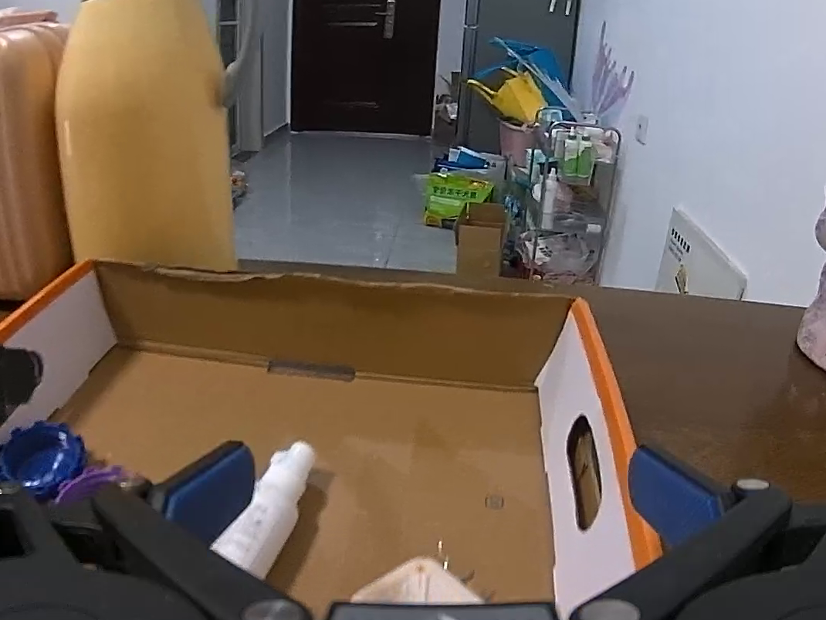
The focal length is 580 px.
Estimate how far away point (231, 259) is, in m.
0.45
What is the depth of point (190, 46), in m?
0.35
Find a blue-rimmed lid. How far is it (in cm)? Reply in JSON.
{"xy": [40, 456], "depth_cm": 25.2}
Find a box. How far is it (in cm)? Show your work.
Location: (482, 226)
Opposite edges: (456, 240), (504, 240)
Apparent size = 504 - 456 = 48 px
Real size ≈ 17.5 cm
Distance = focal length · real size / apparent size = 580 · 17.5 / 48 = 211.5 cm
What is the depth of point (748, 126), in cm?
101.1
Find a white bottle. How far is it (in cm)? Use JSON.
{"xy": [255, 540], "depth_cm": 21.7}
